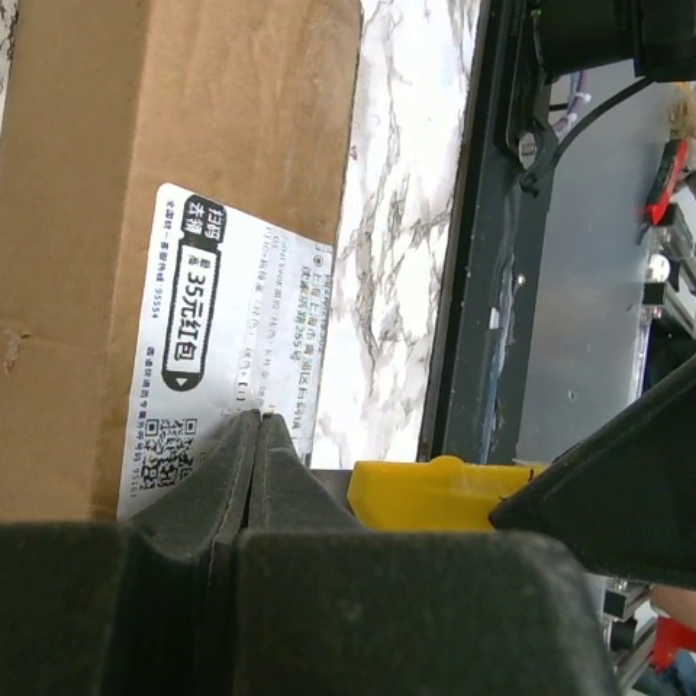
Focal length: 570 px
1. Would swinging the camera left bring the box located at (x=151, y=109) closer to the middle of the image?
yes
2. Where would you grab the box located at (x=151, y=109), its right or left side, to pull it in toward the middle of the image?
right
